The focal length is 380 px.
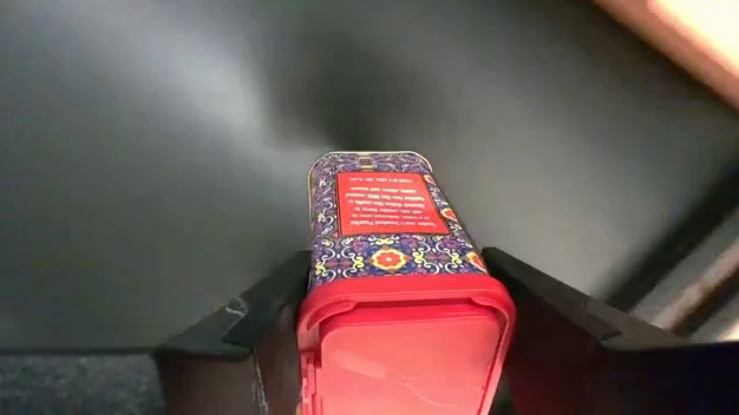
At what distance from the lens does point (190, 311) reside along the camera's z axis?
25.5cm

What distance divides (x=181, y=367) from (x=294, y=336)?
0.04 meters

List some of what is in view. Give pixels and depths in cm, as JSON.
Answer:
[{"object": "red block", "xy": [396, 288], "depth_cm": 7.7}]

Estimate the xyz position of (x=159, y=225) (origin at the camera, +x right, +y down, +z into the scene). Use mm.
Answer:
(-126, 11, 230)

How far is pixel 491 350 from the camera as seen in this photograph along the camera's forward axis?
82 millimetres

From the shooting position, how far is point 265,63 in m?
0.20

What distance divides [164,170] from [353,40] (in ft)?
0.42

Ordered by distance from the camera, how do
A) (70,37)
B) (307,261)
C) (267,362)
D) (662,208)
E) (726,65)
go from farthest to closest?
1. (662,208)
2. (70,37)
3. (726,65)
4. (307,261)
5. (267,362)

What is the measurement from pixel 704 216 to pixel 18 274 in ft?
1.41

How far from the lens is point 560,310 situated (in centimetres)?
7.0

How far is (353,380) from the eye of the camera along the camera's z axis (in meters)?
0.08

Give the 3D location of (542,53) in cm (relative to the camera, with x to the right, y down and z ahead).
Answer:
(9.1, -8.1, 19.9)

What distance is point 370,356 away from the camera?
0.255ft

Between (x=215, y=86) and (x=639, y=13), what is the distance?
0.20 m

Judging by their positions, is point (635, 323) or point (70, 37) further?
point (70, 37)

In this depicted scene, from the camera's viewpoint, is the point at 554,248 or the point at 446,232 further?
the point at 554,248

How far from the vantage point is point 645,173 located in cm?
22.6

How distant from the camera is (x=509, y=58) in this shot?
200 mm
